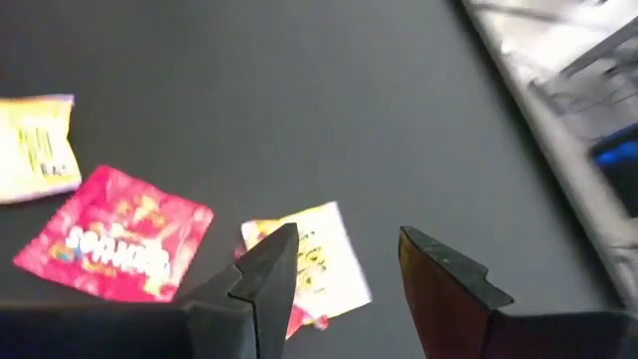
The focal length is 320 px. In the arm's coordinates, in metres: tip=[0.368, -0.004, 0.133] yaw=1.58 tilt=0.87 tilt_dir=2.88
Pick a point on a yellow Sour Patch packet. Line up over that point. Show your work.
Yellow Sour Patch packet: pixel (41, 170)
Going straight down, the gripper lands at: (279, 292)
Error right in the picture ≈ -0.155 m
Error up in the picture ≈ 0.062 m
Picture right, in the arm's axes = (cos(yaw), sin(yaw)) = (cos(1.58), sin(1.58)) = (-0.009, 1.000)
Picture up, in the arm's axes = (-sin(yaw), cos(yaw)) = (-1.000, -0.009)
Move = error right · picture right + error up · picture up = -0.155 · (-0.009, 1.000) + 0.062 · (-1.000, -0.009) = (-0.061, -0.156) m
Goal = tip + move = (0.368, -0.004) + (-0.061, -0.156) = (0.307, -0.160) m
Length of the move = √((-0.061)² + (-0.156)²) = 0.168 m
Already lined up (within 0.02 m)? 0.168 ≥ 0.02, so no
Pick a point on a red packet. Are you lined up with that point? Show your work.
Red packet: pixel (114, 247)
Going straight down, the gripper lands at: (279, 292)
Error right in the picture ≈ -0.106 m
Error up in the picture ≈ 0.020 m
Picture right, in the arm's axes = (cos(yaw), sin(yaw)) = (cos(1.58), sin(1.58)) = (-0.009, 1.000)
Picture up, in the arm's axes = (-sin(yaw), cos(yaw)) = (-1.000, -0.009)
Move = error right · picture right + error up · picture up = -0.106 · (-0.009, 1.000) + 0.020 · (-1.000, -0.009) = (-0.019, -0.106) m
Goal = tip + move = (0.368, -0.004) + (-0.019, -0.106) = (0.349, -0.110) m
Length of the move = √((-0.019)² + (-0.106)²) = 0.108 m
Lined up (within 0.02 m)? 0.108 ≥ 0.02, so no
